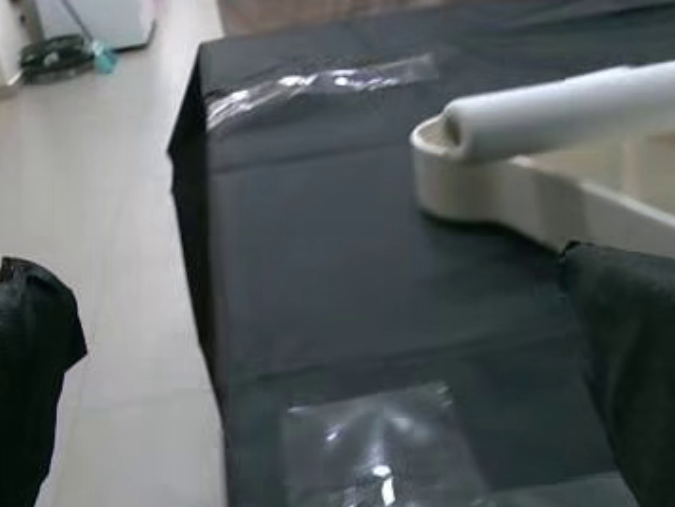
What's the distance to the spot at (231, 8) from the camera position? [inches]
Answer: approximately 43.0 inches
What's the distance to the spot at (441, 430) from the camera position? [inches]
Answer: approximately 9.3 inches
What's the distance to the spot at (411, 294) from the camera position? [inches]
Answer: approximately 11.9 inches
What's the distance to the spot at (643, 371) from the camera position? [inches]
Answer: approximately 3.5 inches
